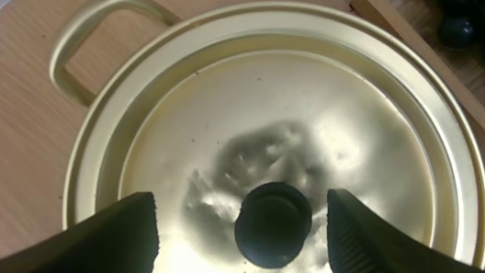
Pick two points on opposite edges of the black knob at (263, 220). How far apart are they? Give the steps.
Real size ≈ 2.4 cm
Edge pixels: (239, 208), (304, 241)
Apparent size = √((304 − 239)² + (241 − 208)²) = 73 px
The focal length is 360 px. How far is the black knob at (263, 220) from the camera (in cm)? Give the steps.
Distance = focal length × real size ÷ apparent size = 360 × 2.4 ÷ 73 = 11.8 cm
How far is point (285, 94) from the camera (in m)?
0.146
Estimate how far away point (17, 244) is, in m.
0.222
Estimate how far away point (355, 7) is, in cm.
21.2
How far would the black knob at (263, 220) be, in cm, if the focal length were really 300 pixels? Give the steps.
Distance = focal length × real size ÷ apparent size = 300 × 2.4 ÷ 73 = 9.9 cm
